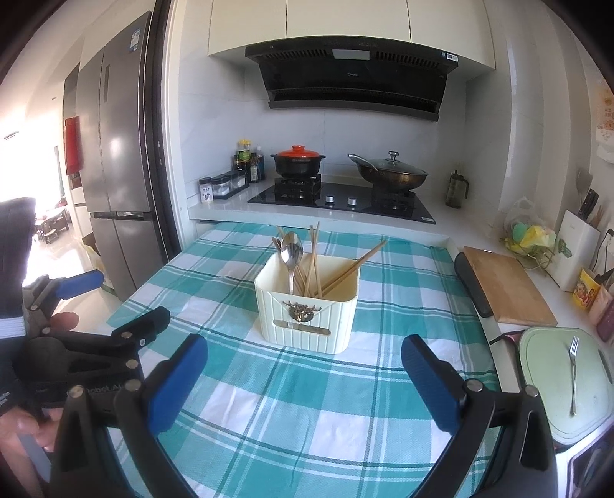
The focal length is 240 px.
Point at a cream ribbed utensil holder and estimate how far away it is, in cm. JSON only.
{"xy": [307, 318], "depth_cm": 35.5}
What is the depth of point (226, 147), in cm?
108.3
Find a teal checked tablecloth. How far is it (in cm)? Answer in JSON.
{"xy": [307, 421], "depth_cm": 28.6}
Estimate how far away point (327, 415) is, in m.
0.294
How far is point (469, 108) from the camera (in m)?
0.774
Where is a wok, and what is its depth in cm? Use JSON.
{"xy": [388, 172], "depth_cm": 80.6}
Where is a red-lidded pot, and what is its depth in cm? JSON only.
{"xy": [297, 161], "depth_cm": 93.3}
